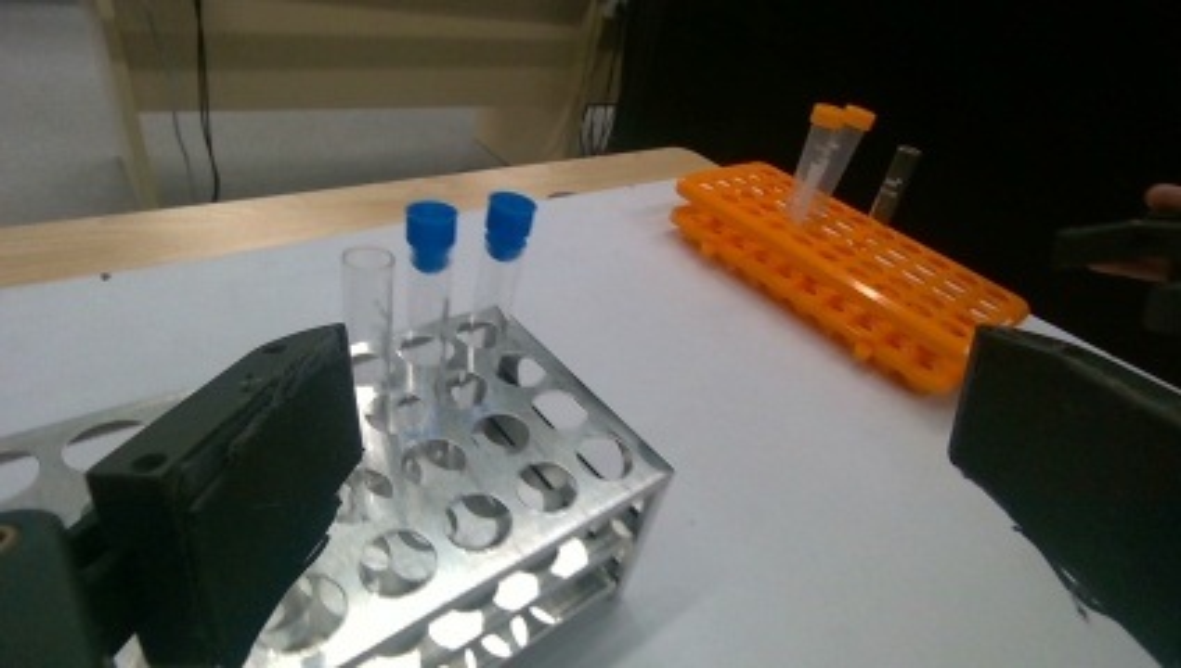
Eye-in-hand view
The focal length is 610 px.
versus the blue cap seen at (433,215), is the orange rack seen at (878,290) farther or closer in camera depth? Answer: farther
From the camera's view, to reach the orange rack seen at (878,290), which way must the blue cap seen at (433,215) travel horizontally? Answer: right
